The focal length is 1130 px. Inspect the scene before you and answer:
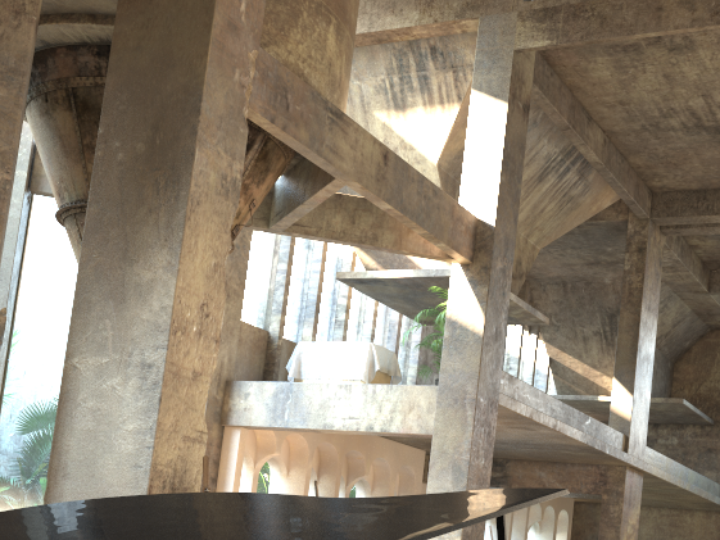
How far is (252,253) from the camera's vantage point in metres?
38.2

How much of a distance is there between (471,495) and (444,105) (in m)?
15.7

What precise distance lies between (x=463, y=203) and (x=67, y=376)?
7.89 m

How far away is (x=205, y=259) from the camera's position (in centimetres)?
950

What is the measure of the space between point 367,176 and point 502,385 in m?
4.57

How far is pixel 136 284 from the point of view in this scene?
9.39 metres

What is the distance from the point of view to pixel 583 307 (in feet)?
91.5

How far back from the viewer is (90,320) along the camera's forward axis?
9549 millimetres

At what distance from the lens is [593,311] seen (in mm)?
27794

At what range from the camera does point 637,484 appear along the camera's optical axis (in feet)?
71.4

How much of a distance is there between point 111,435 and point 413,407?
7.52 m

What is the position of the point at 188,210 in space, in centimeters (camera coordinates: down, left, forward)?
(-45, 136, 934)

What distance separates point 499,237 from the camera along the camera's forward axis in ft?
52.1

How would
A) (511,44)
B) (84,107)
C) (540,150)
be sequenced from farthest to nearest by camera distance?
(540,150) → (511,44) → (84,107)

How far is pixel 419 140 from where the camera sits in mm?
18427

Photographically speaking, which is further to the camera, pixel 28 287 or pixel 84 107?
pixel 28 287

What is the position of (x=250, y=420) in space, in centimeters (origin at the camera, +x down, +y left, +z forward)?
(232, 169, 1747)

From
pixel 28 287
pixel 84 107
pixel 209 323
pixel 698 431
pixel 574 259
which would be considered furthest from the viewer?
pixel 28 287

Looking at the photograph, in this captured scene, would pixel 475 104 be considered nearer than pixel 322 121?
No

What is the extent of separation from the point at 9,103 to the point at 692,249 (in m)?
19.0

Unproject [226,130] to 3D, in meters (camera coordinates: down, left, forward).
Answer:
(-1.14, 1.10, 9.81)

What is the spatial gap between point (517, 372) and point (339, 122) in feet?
51.1

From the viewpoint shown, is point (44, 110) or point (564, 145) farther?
point (564, 145)
